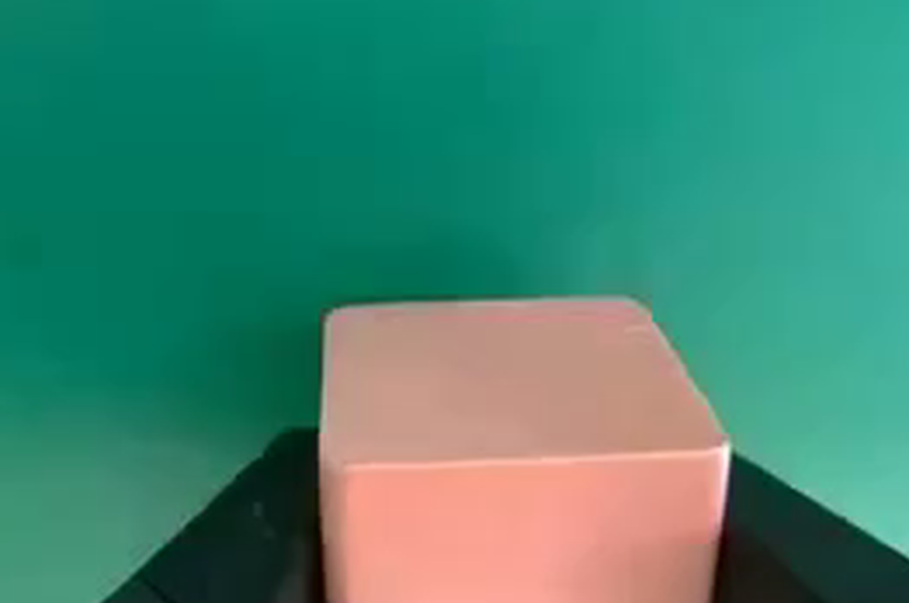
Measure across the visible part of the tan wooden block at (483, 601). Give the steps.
True span ≈ 2.8 cm
Edges: (327, 601), (709, 601)
Span in pixels = 709 - 327 = 382 px
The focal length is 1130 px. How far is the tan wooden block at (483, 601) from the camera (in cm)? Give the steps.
Depth = focal length · true span / span in pixels = 1130 · 2.8 / 382 = 8.3 cm
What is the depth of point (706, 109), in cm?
12.1
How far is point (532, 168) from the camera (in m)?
0.119
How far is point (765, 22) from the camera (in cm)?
11.8
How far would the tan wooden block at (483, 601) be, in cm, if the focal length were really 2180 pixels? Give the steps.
Depth = focal length · true span / span in pixels = 2180 · 2.8 / 382 = 16.0 cm
